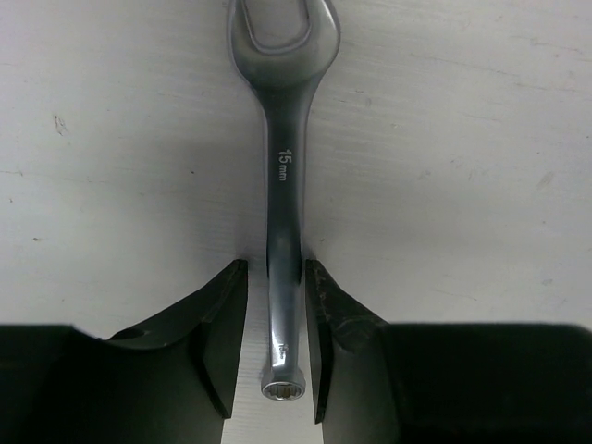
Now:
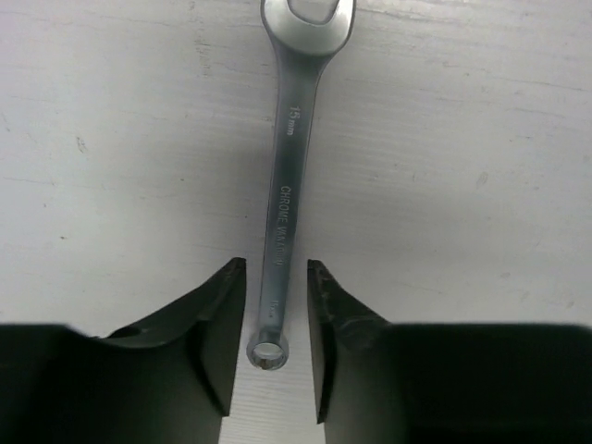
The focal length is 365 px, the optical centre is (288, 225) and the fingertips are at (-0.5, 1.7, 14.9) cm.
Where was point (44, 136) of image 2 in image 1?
[8, 113]
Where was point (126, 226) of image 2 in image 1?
[115, 226]
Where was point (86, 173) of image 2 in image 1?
[65, 162]
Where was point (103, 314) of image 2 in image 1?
[88, 325]
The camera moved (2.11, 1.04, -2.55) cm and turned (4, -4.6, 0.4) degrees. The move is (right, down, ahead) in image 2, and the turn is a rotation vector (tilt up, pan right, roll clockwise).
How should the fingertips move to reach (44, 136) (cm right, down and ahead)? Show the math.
In image 1: (8, 113)
Lens distortion: small
With the camera's turn undone = (8, 113) rotated by (-4, 4.6, -0.4) degrees = (56, 147)
Shift in x = 56 - 44 = 12 px
Pixels from centre = 56 - 288 = -232 px
Depth = (focal length * move right - pixels from centre * move ahead) / shift = (365 * 2.11 - (-232) * (-2.55)) / 12 = (770.15 - 591.6) / 12 = 178.55 / 12 = 14.9 cm
Right of the camera: about -10.2 cm
Down from the camera: about -3.7 cm
Offset = (right, down, depth) - fingertips = (-10.2, -3.7, 14.9) - (-0.5, 1.7, 14.9) = (-9.7, -5.4, 0.0) cm
Between the fingers? no
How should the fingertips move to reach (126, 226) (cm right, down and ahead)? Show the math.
In image 1: (115, 226)
Lens distortion: small
With the camera's turn undone = (115, 226) rotated by (-4, 4.6, -0.4) degrees = (149, 252)
Shift in y = 252 - 226 = 26 px
Pixels from centre = 252 - 225 = 27 px
Depth = (focal length * move down - pixels from centre * move ahead) / shift = (365 * 1.04 - 27 * (-2.55)) / 26 = (379.6 - (-68.85)) / 26 = 448.45 / 26 = 17.2 cm
Right of the camera = (x - centre x) * depth / focal length = (126 - 288) * 17.2 / 365 = -7.6 cm
Down from the camera = (y - centre y) * depth / focal length = (226 - 225) * 17.2 / 365 = 0.0 cm
Offset = (right, down, depth) - fingertips = (-7.6, 0.0, 17.2) - (-0.5, 1.7, 14.9) = (-7.1, -1.7, 2.3) cm
Between the fingers? no
